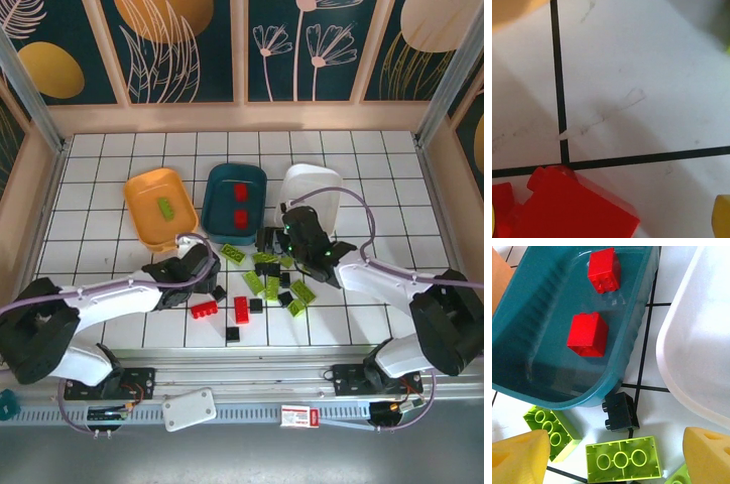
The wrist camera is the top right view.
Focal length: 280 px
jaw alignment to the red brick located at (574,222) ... Left by 1 cm, down by 1 cm.
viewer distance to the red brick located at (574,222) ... 10 cm.
